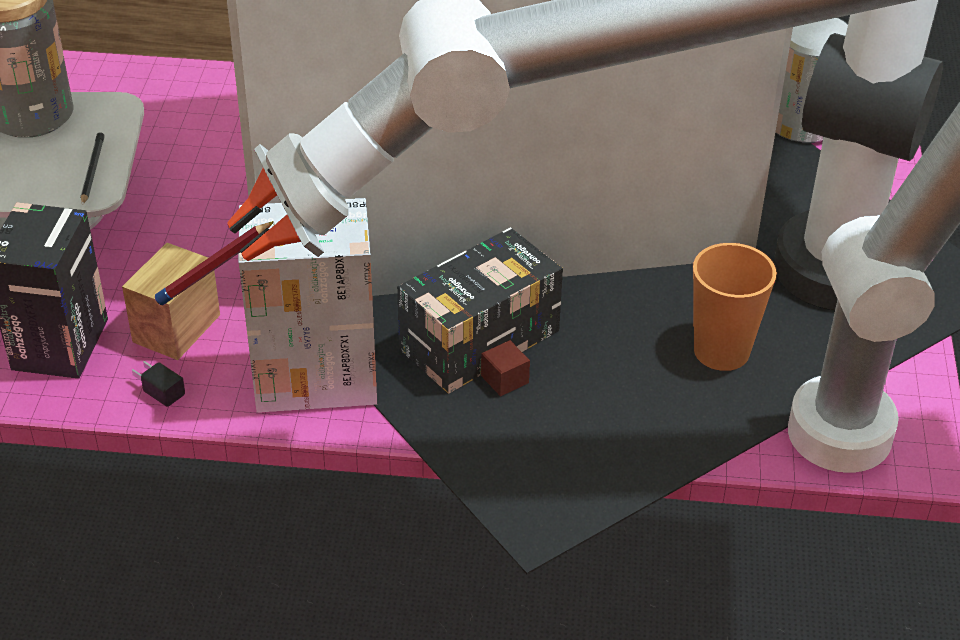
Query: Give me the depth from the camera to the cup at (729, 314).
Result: ~1.3 m
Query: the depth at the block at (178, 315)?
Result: ~1.4 m
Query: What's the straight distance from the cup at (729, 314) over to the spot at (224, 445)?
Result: ~0.4 m
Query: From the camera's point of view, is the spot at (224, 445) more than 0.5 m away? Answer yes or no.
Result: yes
